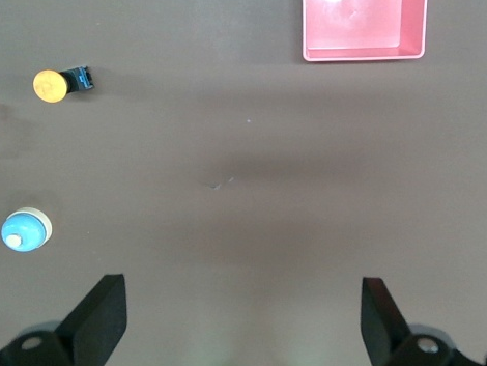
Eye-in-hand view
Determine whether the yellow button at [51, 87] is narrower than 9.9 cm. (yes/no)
yes
